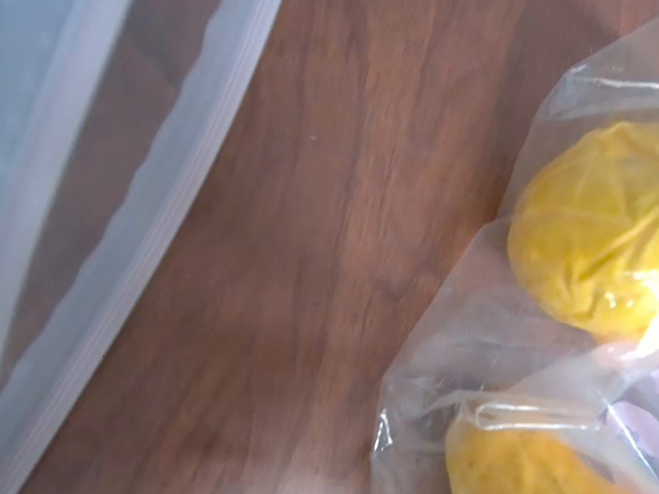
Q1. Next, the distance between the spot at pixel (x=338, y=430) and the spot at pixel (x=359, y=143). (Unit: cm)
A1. 7.9 cm

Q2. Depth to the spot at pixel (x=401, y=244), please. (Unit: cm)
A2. 14.0 cm

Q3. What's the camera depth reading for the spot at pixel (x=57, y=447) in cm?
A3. 11.7 cm

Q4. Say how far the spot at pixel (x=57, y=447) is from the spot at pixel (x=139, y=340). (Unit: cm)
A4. 2.8 cm

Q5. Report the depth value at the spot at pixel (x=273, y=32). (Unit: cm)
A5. 13.4 cm

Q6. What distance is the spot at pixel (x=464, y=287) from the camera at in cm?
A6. 14.3 cm

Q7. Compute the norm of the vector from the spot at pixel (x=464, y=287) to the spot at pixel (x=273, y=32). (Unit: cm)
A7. 8.6 cm

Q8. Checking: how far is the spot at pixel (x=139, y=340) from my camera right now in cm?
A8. 12.2 cm

